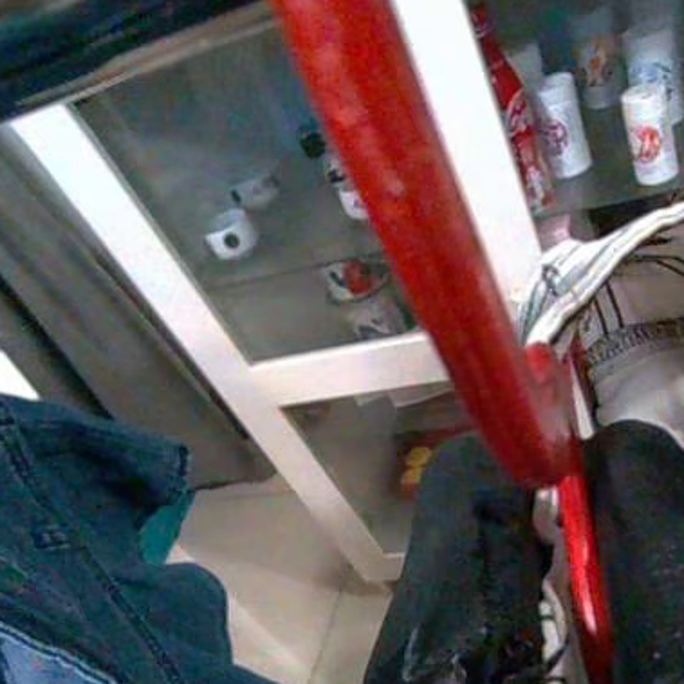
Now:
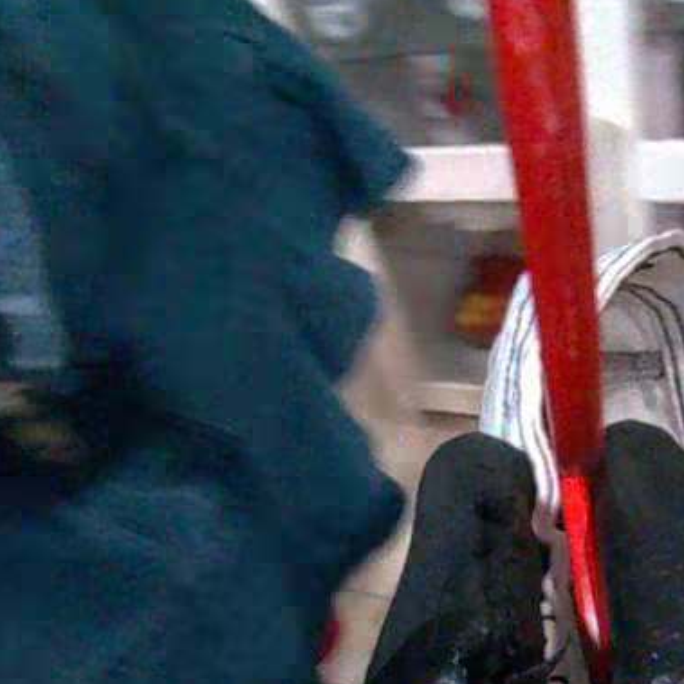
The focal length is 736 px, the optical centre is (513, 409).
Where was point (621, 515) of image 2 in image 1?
on the gripper
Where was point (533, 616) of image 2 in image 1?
on the gripper
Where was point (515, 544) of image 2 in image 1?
on the gripper
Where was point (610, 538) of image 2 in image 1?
on the gripper
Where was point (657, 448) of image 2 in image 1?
on the gripper
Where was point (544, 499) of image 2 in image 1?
moved
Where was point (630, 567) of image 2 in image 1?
on the gripper
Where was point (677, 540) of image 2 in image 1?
on the gripper
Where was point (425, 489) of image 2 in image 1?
on the gripper
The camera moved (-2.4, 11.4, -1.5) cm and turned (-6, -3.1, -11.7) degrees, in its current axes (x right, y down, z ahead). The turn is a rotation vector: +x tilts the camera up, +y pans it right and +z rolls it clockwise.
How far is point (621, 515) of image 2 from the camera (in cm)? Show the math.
Same point in image 1: it moves with the camera, so can't triangulate
Depth ≈ 7.4 cm
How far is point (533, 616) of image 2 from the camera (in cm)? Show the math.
Same point in image 1: it moves with the camera, so can't triangulate
Depth ≈ 6.8 cm
